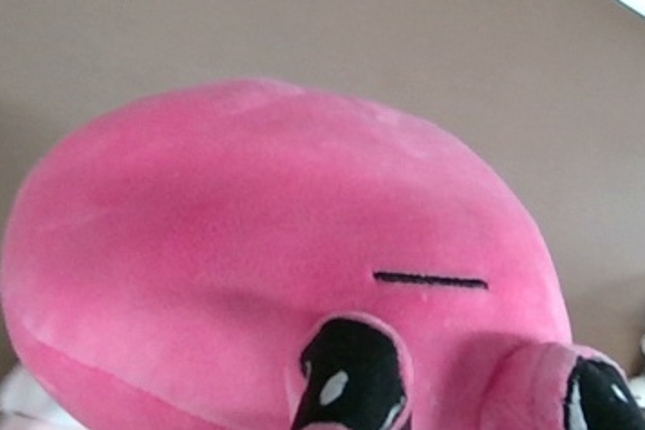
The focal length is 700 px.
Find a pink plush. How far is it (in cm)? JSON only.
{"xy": [201, 224], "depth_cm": 18.6}
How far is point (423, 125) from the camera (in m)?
0.246
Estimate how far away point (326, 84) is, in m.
0.605
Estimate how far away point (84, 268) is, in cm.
18.4
